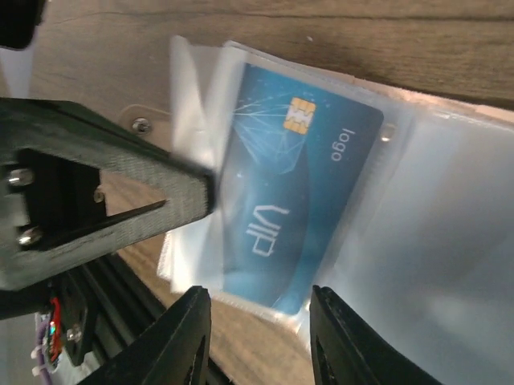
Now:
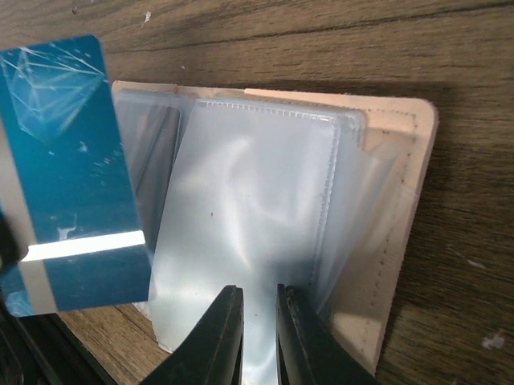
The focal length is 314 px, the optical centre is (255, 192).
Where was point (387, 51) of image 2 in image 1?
out of view
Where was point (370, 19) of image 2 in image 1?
out of view
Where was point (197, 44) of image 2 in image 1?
[332, 17]
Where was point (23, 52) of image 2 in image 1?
moved
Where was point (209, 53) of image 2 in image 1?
[346, 28]
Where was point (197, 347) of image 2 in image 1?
on the gripper
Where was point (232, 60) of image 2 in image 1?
[375, 39]
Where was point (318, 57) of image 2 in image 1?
[488, 49]
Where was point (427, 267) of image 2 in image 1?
out of view
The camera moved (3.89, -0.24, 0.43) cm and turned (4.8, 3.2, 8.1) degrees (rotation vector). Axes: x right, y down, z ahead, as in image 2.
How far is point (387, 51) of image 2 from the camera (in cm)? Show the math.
In image 1: out of view, so can't triangulate
Depth ~ 8.3 cm
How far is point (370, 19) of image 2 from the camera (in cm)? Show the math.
In image 1: out of view, so can't triangulate
Depth ~ 8.6 cm
